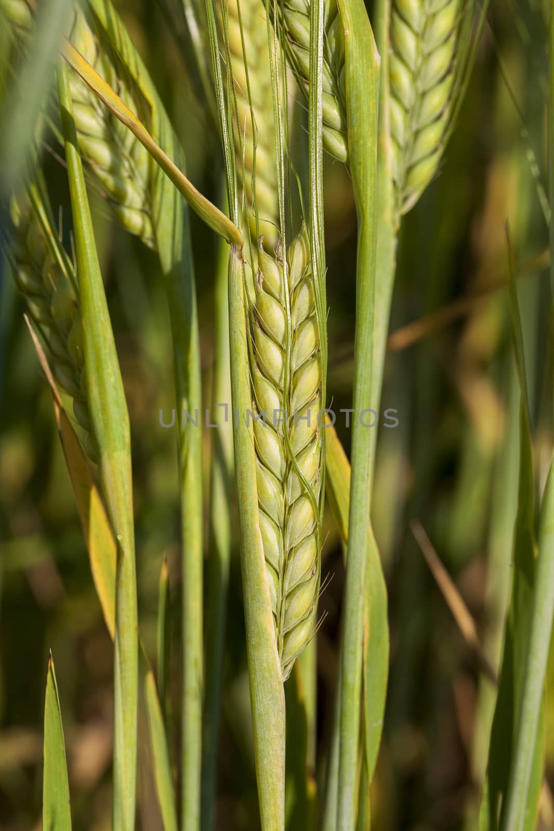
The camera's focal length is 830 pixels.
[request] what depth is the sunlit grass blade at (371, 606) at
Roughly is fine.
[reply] 15 cm
